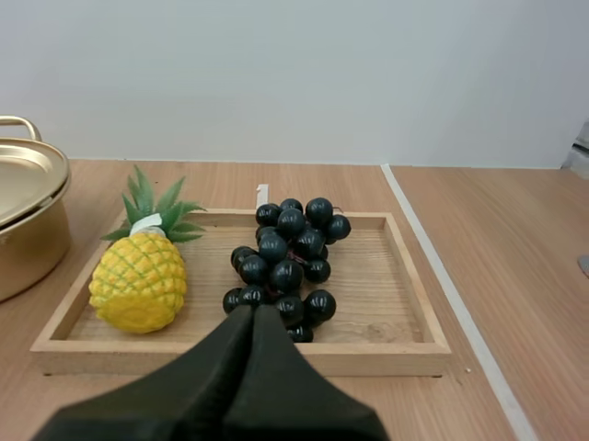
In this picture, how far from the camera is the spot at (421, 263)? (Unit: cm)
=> Depth: 33.0 cm.
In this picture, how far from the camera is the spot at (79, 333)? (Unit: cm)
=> Depth: 24.2 cm.
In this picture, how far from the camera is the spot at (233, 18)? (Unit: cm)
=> Depth: 37.8 cm.
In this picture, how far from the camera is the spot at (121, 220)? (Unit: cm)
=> Depth: 32.6 cm.
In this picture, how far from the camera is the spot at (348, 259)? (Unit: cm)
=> Depth: 31.7 cm.
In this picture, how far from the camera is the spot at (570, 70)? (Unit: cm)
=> Depth: 42.9 cm.
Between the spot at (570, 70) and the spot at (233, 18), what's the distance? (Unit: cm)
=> The distance is about 40.5 cm.
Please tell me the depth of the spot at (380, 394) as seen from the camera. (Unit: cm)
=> Maybe 22.5 cm.
